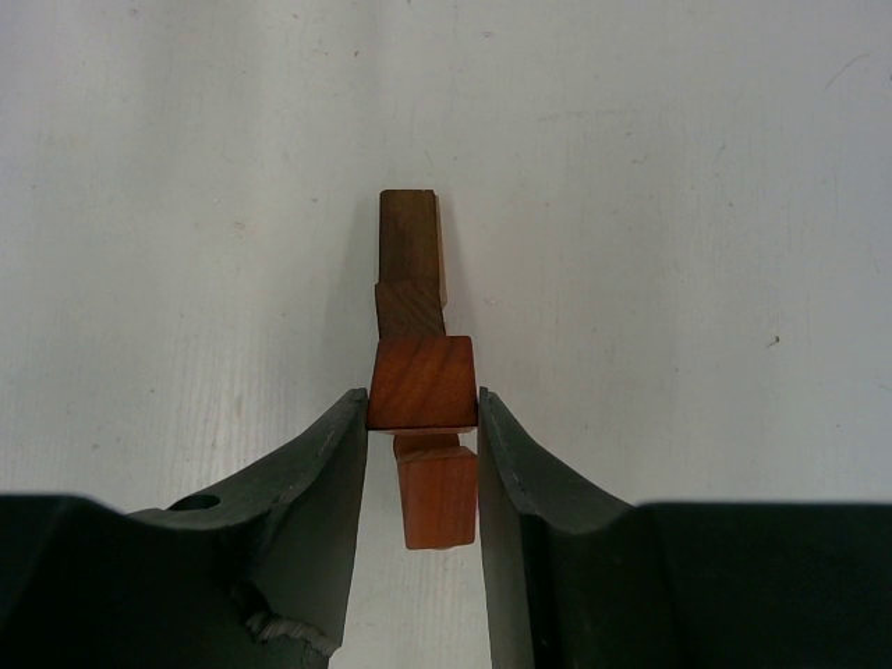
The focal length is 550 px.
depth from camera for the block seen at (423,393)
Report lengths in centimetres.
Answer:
15.0 centimetres
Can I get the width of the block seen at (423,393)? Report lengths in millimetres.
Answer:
29 millimetres
